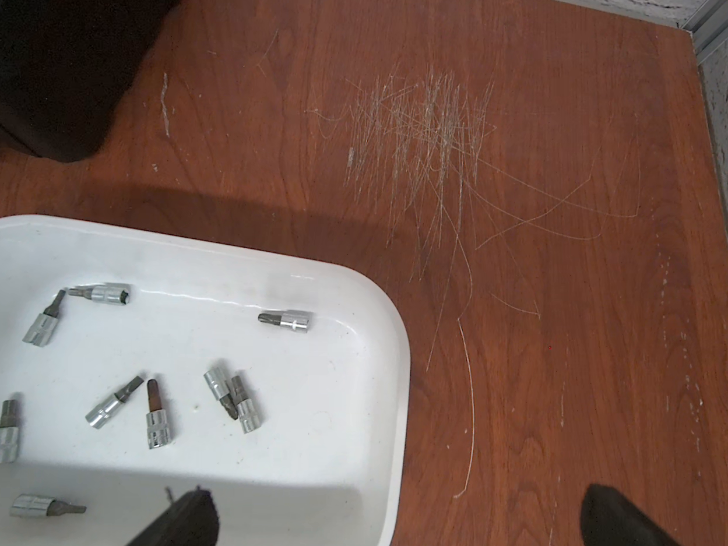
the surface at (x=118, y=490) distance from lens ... 0.24 m.
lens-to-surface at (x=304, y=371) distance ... 0.27 m.
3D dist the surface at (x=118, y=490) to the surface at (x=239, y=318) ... 0.11 m.
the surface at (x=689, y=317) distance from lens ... 0.31 m.
